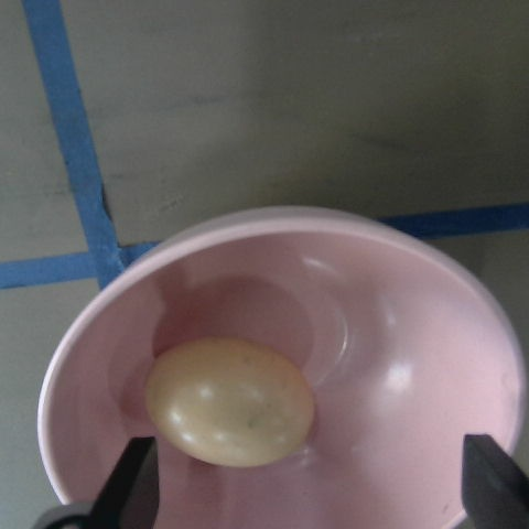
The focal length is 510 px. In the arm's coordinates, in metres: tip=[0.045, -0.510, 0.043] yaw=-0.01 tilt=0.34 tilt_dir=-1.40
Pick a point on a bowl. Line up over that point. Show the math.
Bowl: pixel (405, 349)
Going straight down, the gripper lands at: (300, 414)
Gap right in the image ~ 0.038 m
Gap up in the image ~ 0.017 m
Image right, in the arm's axes = (cos(yaw), sin(yaw)) = (cos(-0.01), sin(-0.01)) = (1.000, -0.010)
Image up, in the arm's axes = (-sin(yaw), cos(yaw)) = (0.010, 1.000)
Move = gap right * image right + gap up * image up = 0.038 * (1.000, -0.010) + 0.017 * (0.010, 1.000) = (0.038, 0.017) m
Target = tip + move = (0.045, -0.510) + (0.038, 0.017) = (0.083, -0.493) m
Distance to move = sqrt(0.038**2 + 0.017**2) = 0.042 m
Already lined up (within 0.02 m)? 0.042 >= 0.02, so no
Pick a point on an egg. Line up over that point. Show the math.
Egg: pixel (226, 399)
Going straight down, the gripper lands at: (300, 414)
Gap right in the image ~ -0.025 m
Gap up in the image ~ 0.010 m
Image right, in the arm's axes = (cos(yaw), sin(yaw)) = (cos(-0.01), sin(-0.01)) = (1.000, -0.010)
Image up, in the arm's axes = (-sin(yaw), cos(yaw)) = (0.010, 1.000)
Move = gap right * image right + gap up * image up = -0.025 * (1.000, -0.010) + 0.010 * (0.010, 1.000) = (-0.025, 0.010) m
Target = tip + move = (0.045, -0.510) + (-0.025, 0.010) = (0.020, -0.500) m
Distance to move = sqrt((-0.025)**2 + 0.010**2) = 0.027 m
Already lined up (within 0.02 m)? 0.027 >= 0.02, so no
